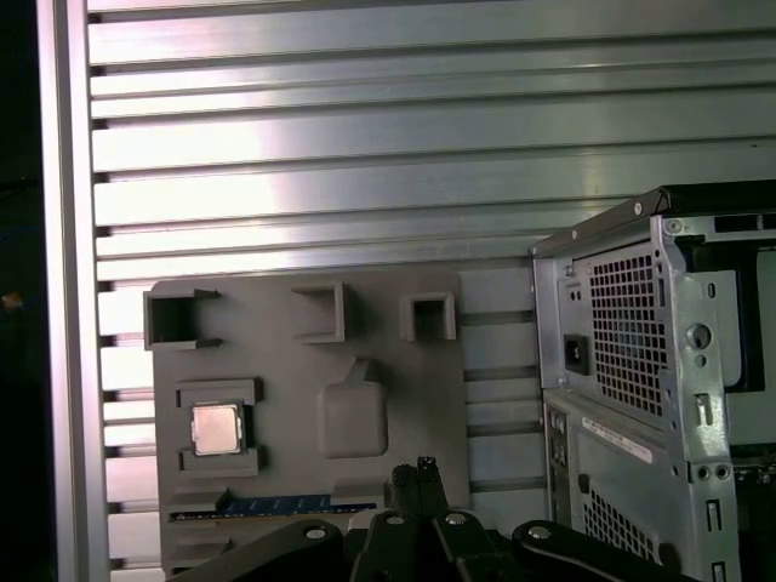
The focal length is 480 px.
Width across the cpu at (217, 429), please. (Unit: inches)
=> 1.3 in
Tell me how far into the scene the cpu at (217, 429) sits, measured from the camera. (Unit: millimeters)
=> 324 mm
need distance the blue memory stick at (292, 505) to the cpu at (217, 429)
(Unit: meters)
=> 0.072 m
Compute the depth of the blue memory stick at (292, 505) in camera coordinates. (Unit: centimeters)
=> 32.1 cm
